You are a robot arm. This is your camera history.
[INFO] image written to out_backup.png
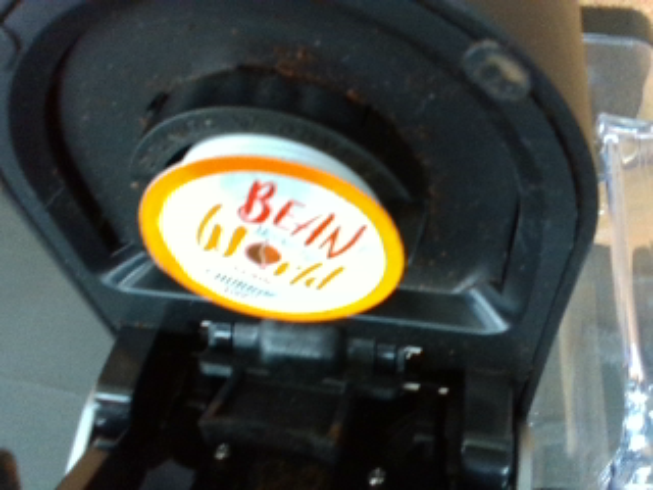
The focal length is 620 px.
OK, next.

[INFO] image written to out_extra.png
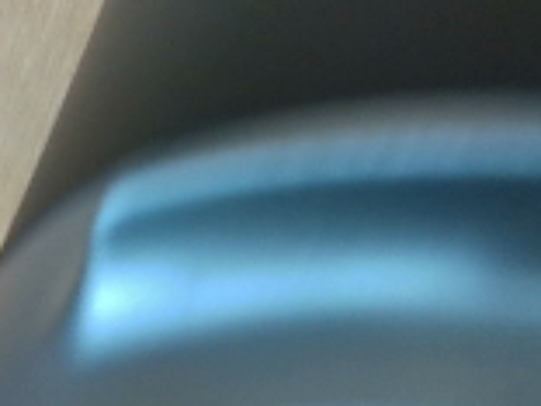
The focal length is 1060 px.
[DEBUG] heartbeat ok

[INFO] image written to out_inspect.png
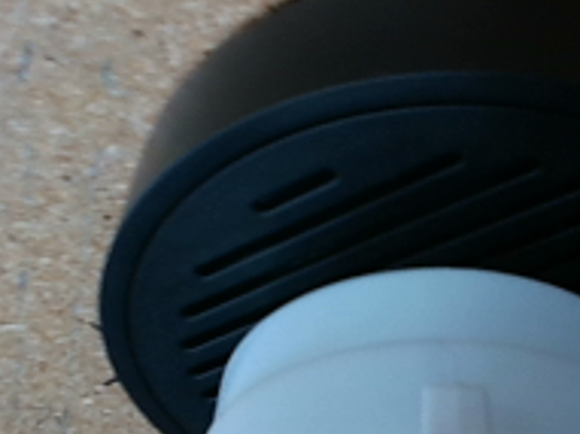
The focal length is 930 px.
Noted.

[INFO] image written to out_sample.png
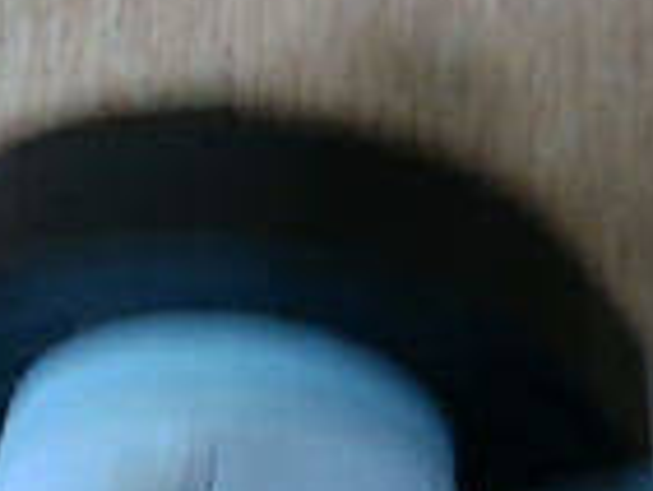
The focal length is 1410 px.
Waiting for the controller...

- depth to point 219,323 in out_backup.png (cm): 16.4
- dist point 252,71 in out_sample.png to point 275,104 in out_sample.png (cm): 0.6
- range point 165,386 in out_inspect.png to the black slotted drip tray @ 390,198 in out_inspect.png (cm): 6.1
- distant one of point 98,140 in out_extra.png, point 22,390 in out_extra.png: point 98,140 in out_extra.png
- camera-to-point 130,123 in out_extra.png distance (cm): 10.1
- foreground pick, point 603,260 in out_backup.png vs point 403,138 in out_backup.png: point 403,138 in out_backup.png
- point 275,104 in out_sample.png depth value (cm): 19.6
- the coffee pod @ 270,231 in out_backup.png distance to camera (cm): 11.5
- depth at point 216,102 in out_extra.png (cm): 9.6
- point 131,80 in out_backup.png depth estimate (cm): 11.4
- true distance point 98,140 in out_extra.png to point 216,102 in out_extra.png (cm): 1.4
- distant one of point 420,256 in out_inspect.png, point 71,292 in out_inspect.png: point 71,292 in out_inspect.png
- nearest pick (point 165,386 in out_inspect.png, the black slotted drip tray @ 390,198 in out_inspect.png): black slotted drip tray @ 390,198 in out_inspect.png
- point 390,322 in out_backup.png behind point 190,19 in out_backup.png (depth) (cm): 4.7
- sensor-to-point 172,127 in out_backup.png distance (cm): 10.9
